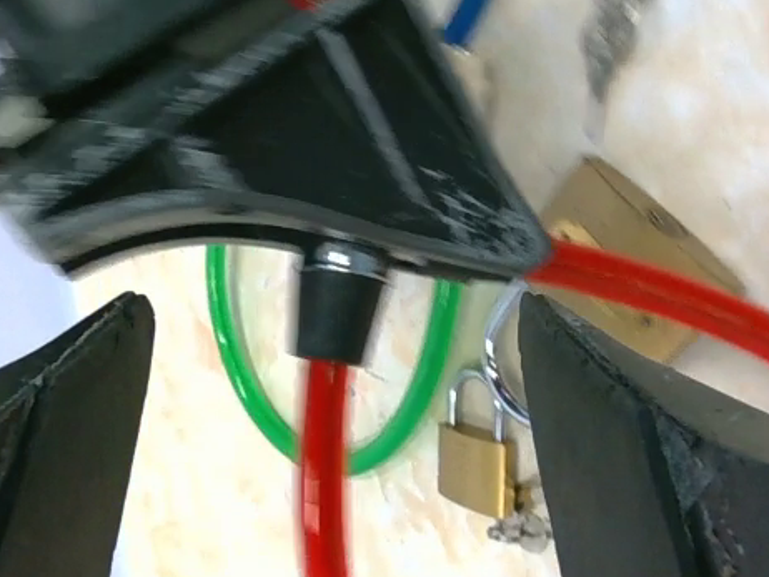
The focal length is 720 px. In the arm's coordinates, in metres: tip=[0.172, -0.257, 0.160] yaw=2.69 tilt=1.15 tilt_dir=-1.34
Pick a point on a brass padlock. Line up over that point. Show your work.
Brass padlock: at (473, 448)
Going straight down, the gripper lands at: (670, 267)
Offset right in the image ≈ -0.081 m
Offset up in the image ≈ -0.085 m
Image right, in the arm's axes = (cos(yaw), sin(yaw)) = (cos(2.69), sin(2.69)) = (-0.900, 0.436)
Image up, in the arm's axes = (-sin(yaw), cos(yaw)) = (-0.436, -0.900)
Move = offset right · image right + offset up · image up = -0.081 · (-0.900, 0.436) + (-0.085) · (-0.436, -0.900) = (0.110, 0.041) m
Target = tip + move = (0.172, -0.257) + (0.110, 0.041) = (0.282, -0.216) m
Length of the move = √(0.110² + 0.041²) = 0.117 m
Lined up to begin with (within 0.02 m)? 0.117 ≥ 0.02, so no
